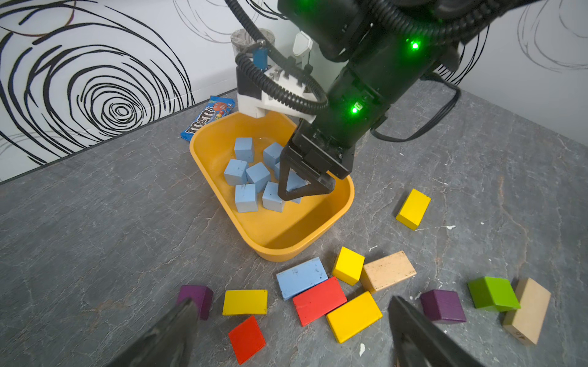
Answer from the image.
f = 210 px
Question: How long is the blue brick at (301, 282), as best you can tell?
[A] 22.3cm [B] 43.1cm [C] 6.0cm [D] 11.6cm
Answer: [C]

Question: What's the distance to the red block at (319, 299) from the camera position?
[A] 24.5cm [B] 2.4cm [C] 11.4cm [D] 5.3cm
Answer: [A]

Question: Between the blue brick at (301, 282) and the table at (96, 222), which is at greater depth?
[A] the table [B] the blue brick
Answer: [A]

